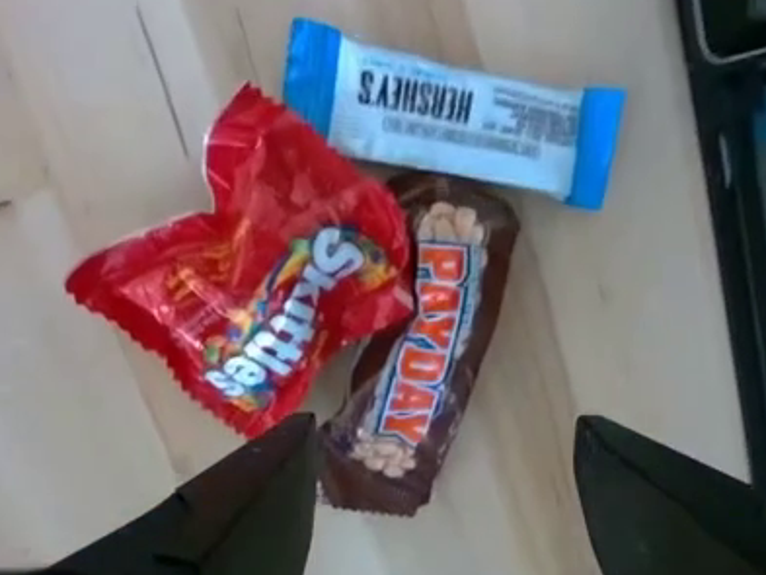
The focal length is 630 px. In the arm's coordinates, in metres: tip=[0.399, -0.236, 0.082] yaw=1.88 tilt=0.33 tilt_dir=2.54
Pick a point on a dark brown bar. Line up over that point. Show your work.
Dark brown bar: at (420, 355)
Where the gripper would land: (368, 369)
Error right in the picture ~ 0.013 m
Error up in the picture ~ 0.004 m
Picture right, in the arm's axes = (cos(yaw), sin(yaw)) = (cos(1.88), sin(1.88)) = (-0.304, 0.953)
Picture up, in the arm's axes = (-sin(yaw), cos(yaw)) = (-0.953, -0.304)
Move = error right * picture right + error up * picture up = 0.013 * (-0.304, 0.953) + 0.004 * (-0.953, -0.304) = (-0.008, 0.011) m
New position = tip + move = (0.399, -0.236) + (-0.008, 0.011) = (0.391, -0.225) m
Distance to move = sqrt((-0.008)**2 + 0.011**2) = 0.014 m
Lined up before moving (within 0.02 m)? 0.014 < 0.02, so yes
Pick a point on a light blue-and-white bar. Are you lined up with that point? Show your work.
Light blue-and-white bar: at (455, 112)
Where the gripper would land: (368, 369)
Error right in the picture ~ 0.025 m
Error up in the picture ~ 0.069 m
Picture right, in the arm's axes = (cos(yaw), sin(yaw)) = (cos(1.88), sin(1.88)) = (-0.304, 0.953)
Picture up, in the arm's axes = (-sin(yaw), cos(yaw)) = (-0.953, -0.304)
Move = error right * picture right + error up * picture up = 0.025 * (-0.304, 0.953) + 0.069 * (-0.953, -0.304) = (-0.073, 0.003) m
New position = tip + move = (0.399, -0.236) + (-0.073, 0.003) = (0.326, -0.233) m
Distance to move = sqrt((-0.073)**2 + 0.003**2) = 0.073 m
Lined up (within 0.02 m)? 0.073 >= 0.02, so no
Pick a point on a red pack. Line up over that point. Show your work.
Red pack: at (252, 305)
Where the gripper would land: (368, 369)
Error right in the picture ~ -0.031 m
Error up in the picture ~ 0.019 m
Picture right, in the arm's axes = (cos(yaw), sin(yaw)) = (cos(1.88), sin(1.88)) = (-0.304, 0.953)
Picture up, in the arm's axes = (-sin(yaw), cos(yaw)) = (-0.953, -0.304)
Move = error right * picture right + error up * picture up = -0.031 * (-0.304, 0.953) + 0.019 * (-0.953, -0.304) = (-0.009, -0.035) m
New position = tip + move = (0.399, -0.236) + (-0.009, -0.035) = (0.390, -0.271) m
Distance to move = sqrt((-0.009)**2 + (-0.035)**2) = 0.036 m
Lined up before moving (within 0.02 m)? 0.036 >= 0.02, so no
